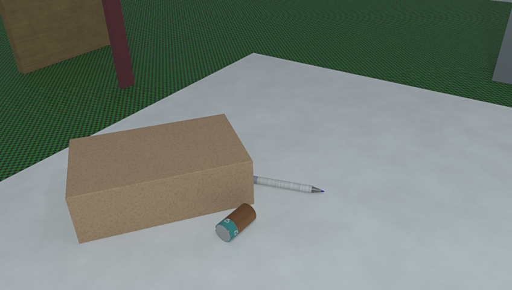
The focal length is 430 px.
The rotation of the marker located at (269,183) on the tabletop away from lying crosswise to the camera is 18°.
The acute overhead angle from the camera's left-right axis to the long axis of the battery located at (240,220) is 52°.
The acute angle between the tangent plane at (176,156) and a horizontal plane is 0°.
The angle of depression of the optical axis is 31°.
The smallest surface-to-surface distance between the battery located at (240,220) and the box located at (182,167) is 1.7 cm.
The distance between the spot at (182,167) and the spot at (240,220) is 9.9 cm.
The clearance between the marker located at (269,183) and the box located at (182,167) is 0.9 cm.
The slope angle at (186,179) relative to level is 90°.
